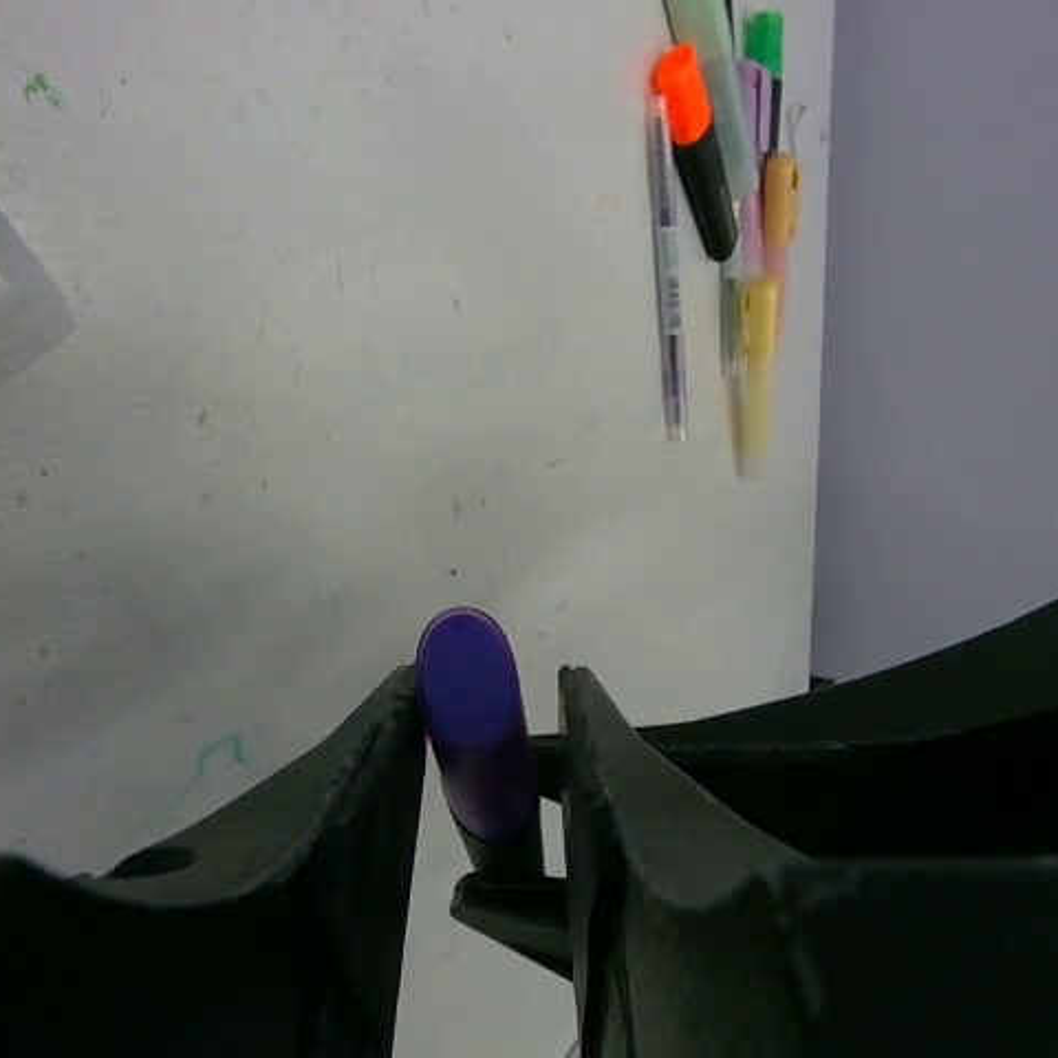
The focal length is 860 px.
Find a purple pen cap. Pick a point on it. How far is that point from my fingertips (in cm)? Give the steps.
Where the fingertips would meet: pixel (503, 678), depth ≈ 14.8 cm
Purple pen cap: pixel (472, 699), depth ≈ 13.2 cm
Ahead = object depth - fingertip depth = 13.2 - 14.8 = -1.6 cm
Right of the fingertips ≈ -0.4 cm
Down from the fingertips ≈ 0.1 cm
Distance = √(ahead² + right² + down²) = √((-1.6)² + (-0.4)² + 0.1²) = 1.7 cm
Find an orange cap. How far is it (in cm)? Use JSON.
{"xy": [677, 78], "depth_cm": 36.6}
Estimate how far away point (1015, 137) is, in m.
0.60
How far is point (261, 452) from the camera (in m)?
0.21
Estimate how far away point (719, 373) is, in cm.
47.2
